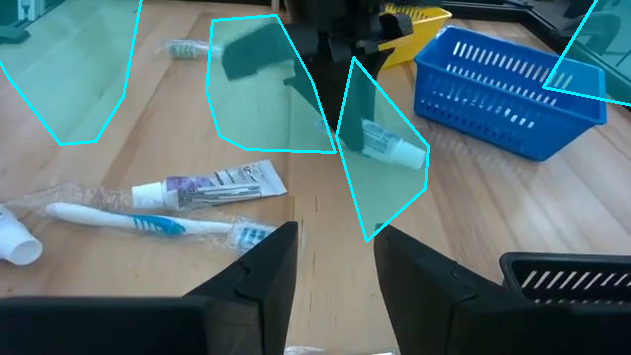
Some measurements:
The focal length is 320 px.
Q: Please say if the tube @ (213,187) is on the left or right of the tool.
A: left
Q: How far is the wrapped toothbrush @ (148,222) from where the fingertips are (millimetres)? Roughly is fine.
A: around 147 mm
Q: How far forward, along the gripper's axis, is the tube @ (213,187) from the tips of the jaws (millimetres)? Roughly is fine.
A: around 103 mm
